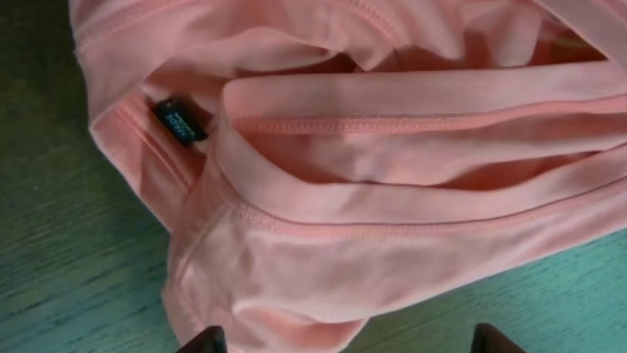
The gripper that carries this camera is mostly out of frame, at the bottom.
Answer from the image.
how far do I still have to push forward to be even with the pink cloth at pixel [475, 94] Around 9 centimetres
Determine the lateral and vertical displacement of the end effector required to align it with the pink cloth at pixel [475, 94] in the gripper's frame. Right by 4 centimetres; up by 3 centimetres
